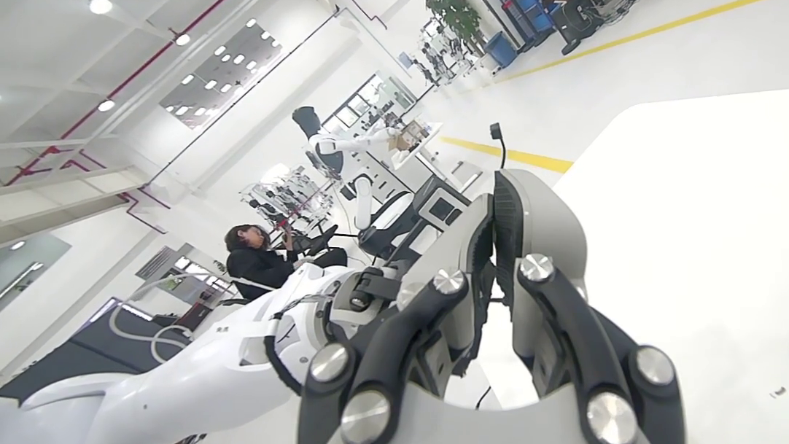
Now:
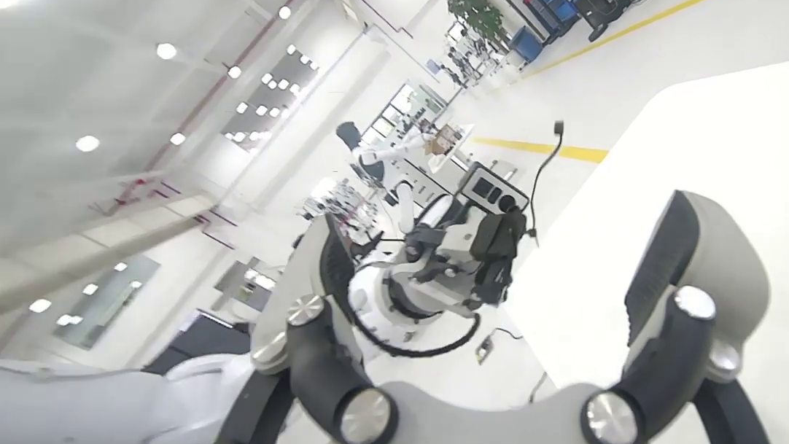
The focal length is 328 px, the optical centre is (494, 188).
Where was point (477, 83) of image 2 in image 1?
[450, 82]
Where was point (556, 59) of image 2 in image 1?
[530, 67]
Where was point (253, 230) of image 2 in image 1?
[189, 213]
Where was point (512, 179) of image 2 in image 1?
[476, 184]
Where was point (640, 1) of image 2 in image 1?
[612, 22]
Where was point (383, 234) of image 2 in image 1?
[336, 228]
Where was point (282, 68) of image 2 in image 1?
[239, 42]
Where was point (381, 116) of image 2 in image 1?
[346, 105]
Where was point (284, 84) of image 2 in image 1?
[239, 59]
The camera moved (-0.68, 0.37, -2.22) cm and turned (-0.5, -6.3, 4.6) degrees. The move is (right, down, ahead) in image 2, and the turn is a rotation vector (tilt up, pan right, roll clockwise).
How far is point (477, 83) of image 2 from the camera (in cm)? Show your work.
Same point in image 1: (450, 82)
Lens distortion: small
Corrected for the turn = (450, 82) rotated by (0.5, 6.3, -4.6) degrees = (478, 82)
Shift in x = 478 − 477 = 1 px, too small to triangulate
Estimated depth ≈ 609.9 cm
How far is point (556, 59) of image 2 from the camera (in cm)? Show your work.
Same point in image 1: (530, 67)
Lens distortion: small
Corrected for the turn = (530, 67) rotated by (0.5, 6.3, -4.6) degrees = (557, 58)
Shift in x = 557 − 556 = 1 px, too small to triangulate
Estimated depth ≈ 419.2 cm
